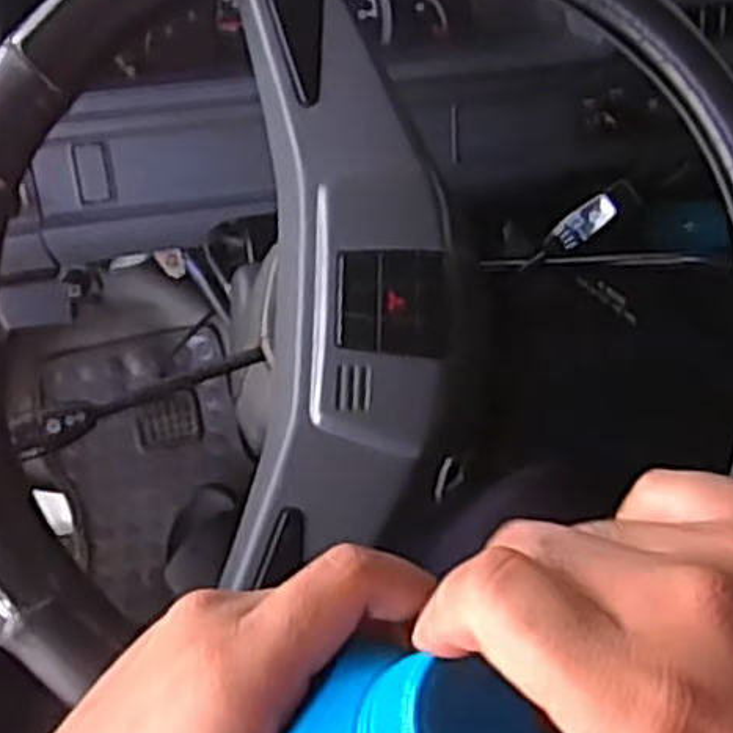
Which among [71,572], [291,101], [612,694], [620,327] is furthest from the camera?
[620,327]

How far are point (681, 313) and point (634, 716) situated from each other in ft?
2.078

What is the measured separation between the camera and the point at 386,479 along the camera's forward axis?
44.6 cm

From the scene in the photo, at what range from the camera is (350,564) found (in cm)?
27.9

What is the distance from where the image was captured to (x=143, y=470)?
1.178 meters

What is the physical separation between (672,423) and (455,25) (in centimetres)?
35.6

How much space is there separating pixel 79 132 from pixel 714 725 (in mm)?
567

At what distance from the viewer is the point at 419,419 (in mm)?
454

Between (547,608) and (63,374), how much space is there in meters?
1.051

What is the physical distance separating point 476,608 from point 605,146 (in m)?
0.566

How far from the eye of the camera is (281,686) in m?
0.266

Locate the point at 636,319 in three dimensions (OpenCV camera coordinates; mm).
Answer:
(219, -39, 805)

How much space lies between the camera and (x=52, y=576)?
0.405m

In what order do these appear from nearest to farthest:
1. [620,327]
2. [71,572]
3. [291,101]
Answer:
[71,572] → [291,101] → [620,327]

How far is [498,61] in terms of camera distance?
0.617 meters

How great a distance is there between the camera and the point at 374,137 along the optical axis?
18.39 inches

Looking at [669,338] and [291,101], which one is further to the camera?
[669,338]

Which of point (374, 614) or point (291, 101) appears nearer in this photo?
point (374, 614)

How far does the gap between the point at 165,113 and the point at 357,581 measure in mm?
469

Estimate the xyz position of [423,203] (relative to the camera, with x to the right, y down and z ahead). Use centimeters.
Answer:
(2.7, -7.8, 46.8)

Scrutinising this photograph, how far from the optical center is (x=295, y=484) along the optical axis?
1.450ft

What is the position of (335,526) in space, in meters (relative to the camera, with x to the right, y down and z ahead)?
(-0.012, 0.065, 0.439)

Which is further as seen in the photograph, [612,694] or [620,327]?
[620,327]
